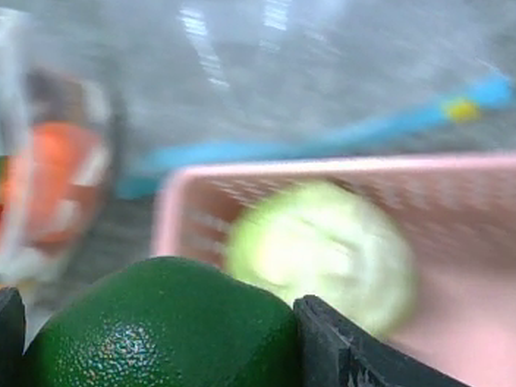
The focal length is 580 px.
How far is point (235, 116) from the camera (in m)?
0.415
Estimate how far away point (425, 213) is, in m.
0.335
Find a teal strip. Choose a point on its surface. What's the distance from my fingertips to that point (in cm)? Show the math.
Where the fingertips would meet: at (173, 298), depth ≈ 14.9 cm
Teal strip: at (336, 135), depth ≈ 37.8 cm
Ahead = object depth - fingertip depth = 37.8 - 14.9 = 22.9 cm
Right of the fingertips ≈ 10.2 cm
Down from the fingertips ≈ -8.1 cm
Total distance = sqrt(ahead^2 + right^2 + down^2) = sqrt(22.9^2 + 10.2^2 + (-8.1)^2) = 26.3 cm
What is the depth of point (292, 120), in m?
0.394
